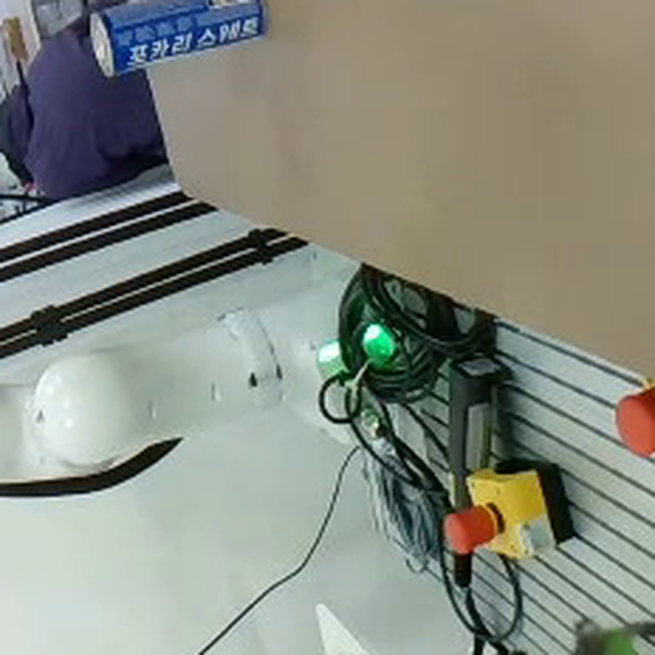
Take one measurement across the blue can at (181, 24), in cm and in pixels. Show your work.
Physical span ≈ 14.0 cm
Opposite edges: (94, 48), (263, 2)
Span in the image = √((263 − 94)² + (48 − 2)²) = 175 px
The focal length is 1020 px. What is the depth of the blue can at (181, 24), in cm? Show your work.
Distance from the camera = focal length × physical span ÷ span in the image = 1020 × 14.0 ÷ 175 = 81.6 cm
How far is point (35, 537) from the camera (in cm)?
175.6
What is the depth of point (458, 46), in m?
0.547
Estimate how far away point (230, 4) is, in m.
0.770
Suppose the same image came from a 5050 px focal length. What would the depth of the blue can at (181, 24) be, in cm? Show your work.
Distance from the camera = focal length × physical span ÷ span in the image = 5050 × 14.0 ÷ 175 = 404.0 cm
